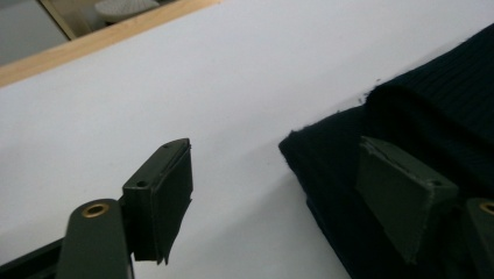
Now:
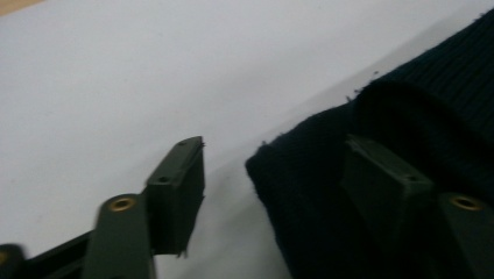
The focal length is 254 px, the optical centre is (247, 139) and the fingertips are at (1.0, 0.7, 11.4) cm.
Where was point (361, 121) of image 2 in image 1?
[372, 123]
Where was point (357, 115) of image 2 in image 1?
[367, 118]
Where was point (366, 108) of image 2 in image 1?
[374, 111]
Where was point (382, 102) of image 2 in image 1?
[387, 103]
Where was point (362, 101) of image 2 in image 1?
[370, 103]
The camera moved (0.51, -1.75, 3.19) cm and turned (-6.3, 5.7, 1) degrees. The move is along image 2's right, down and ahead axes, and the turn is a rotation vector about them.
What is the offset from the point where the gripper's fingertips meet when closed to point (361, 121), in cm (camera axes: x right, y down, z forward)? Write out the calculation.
In image 1: (372, 123)
Lens distortion: small
With the camera's turn undone = (372, 123) rotated by (6.3, -5.7, -1) degrees = (343, 94)
Disparity in y = 94 - 121 = -27 px
Pixels from centre = 94 - 139 = -45 px
Depth = (focal length × move down - pixels from centre × move ahead) / disparity = (254 × (-1.75) - (-45) × 3.19) / (-27) = (-444.5 - (-143.55)) / (-27) = -300.95 / (-27) = 11.1 cm
Right of the camera = (x - centre x) × depth / focal length = (361 - 247) × 11.1 / 254 = 5.0 cm
Down from the camera = (y - centre y) × depth / focal length = (121 - 139) × 11.1 / 254 = -0.8 cm
From the fingertips = (right, down, depth) - fingertips = (5.0, -0.8, 11.1) - (1.0, 0.7, 11.4) = (4.0, -1.5, -0.3) cm
Between the fingers? maybe
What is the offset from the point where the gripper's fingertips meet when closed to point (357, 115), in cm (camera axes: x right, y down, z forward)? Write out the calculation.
In image 1: (367, 118)
Lens distortion: small
With the camera's turn undone = (367, 118) rotated by (6.3, -5.7, -1) degrees = (338, 89)
Disparity in y = 89 - 115 = -26 px
Pixels from centre = 89 - 139 = -50 px
Depth = (focal length × move down - pixels from centre × move ahead) / disparity = (254 × (-1.75) - (-50) × 3.19) / (-26) = (-444.5 - (-159.5)) / (-26) = -285 / (-26) = 11.0 cm
Right of the camera = (x - centre x) × depth / focal length = (357 - 247) × 11.0 / 254 = 4.8 cm
Down from the camera = (y - centre y) × depth / focal length = (115 - 139) × 11.0 / 254 = -1.0 cm
From the fingertips = (right, down, depth) - fingertips = (4.8, -1.0, 11.0) - (1.0, 0.7, 11.4) = (3.8, -1.7, -0.4) cm
Between the fingers? no
